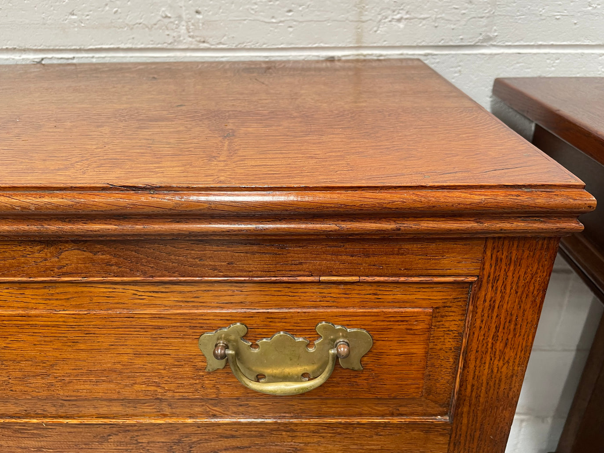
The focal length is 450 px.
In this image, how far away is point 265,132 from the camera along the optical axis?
0.38 m

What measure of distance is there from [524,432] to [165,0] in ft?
3.59

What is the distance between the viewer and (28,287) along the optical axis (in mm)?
337

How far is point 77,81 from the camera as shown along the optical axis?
56 centimetres

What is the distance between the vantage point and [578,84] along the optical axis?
61 centimetres

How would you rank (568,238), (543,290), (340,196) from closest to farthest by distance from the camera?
(340,196) < (543,290) < (568,238)

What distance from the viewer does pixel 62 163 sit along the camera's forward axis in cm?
32

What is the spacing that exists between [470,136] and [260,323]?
23 cm

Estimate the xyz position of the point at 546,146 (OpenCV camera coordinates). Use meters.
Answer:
(0.34, -0.11, 0.63)

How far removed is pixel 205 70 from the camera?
63 cm

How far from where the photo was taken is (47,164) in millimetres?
316

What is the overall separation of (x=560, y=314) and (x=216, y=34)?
0.79 metres

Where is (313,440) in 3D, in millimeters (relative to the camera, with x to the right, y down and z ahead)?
(11, 190, 398)

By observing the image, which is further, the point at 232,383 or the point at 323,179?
the point at 232,383

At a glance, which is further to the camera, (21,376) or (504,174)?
(21,376)

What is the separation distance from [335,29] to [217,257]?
50 centimetres

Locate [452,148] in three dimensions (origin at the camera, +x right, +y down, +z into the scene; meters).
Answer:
(0.11, -0.06, 0.34)

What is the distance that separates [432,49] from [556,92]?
203mm

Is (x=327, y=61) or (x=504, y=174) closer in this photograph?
(x=504, y=174)

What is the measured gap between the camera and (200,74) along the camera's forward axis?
61 cm

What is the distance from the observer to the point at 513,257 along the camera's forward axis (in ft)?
1.05

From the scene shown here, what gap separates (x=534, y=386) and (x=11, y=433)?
939 millimetres

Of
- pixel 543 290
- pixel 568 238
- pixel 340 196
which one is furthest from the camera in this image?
pixel 568 238
